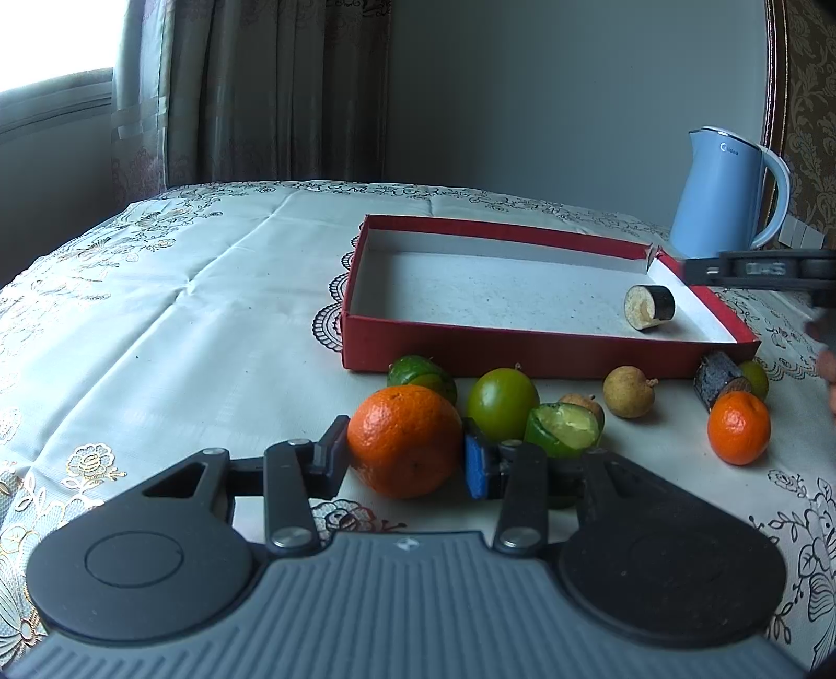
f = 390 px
Measured against the green fruit @ [419, 371], does the red box @ [549, 314] sit left or right in the frame?
Answer: Right.
Measured from the camera's view, what's the offset of the blue kettle @ [718, 210] from the green fruit @ [419, 371] in left/right, up/down and forward/back? (Unit: millimetres)
Answer: Right: 486 mm, up: 210 mm, forward: 278 mm.
Horizontal direction for moving the blue kettle to the small orange @ [405, 432]? (left/right)
Answer: Left.
Where is the blue kettle vertically in the frame compared to the small orange @ [405, 432], up or down?
Answer: Up.
Based on the image, is the small orange @ [405, 432] more than 60 mm across?
Answer: No.
camera-relative depth of the small orange @ [405, 432] versus the blue kettle: closer or farther?
Answer: Closer.
